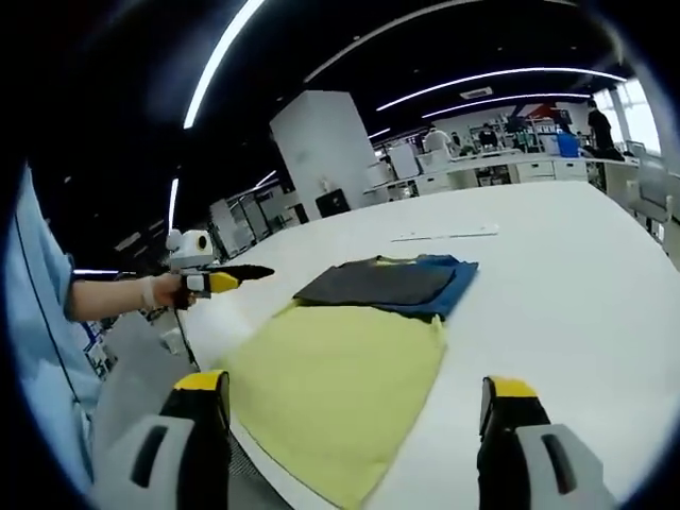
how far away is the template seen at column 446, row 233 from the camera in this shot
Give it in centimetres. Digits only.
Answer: 53.0
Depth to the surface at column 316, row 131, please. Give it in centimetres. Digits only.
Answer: 266.2
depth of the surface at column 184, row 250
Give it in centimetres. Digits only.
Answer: 29.7
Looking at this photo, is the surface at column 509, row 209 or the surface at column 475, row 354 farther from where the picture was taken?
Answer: surface at column 509, row 209
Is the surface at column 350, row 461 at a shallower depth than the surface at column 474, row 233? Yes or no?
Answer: Yes
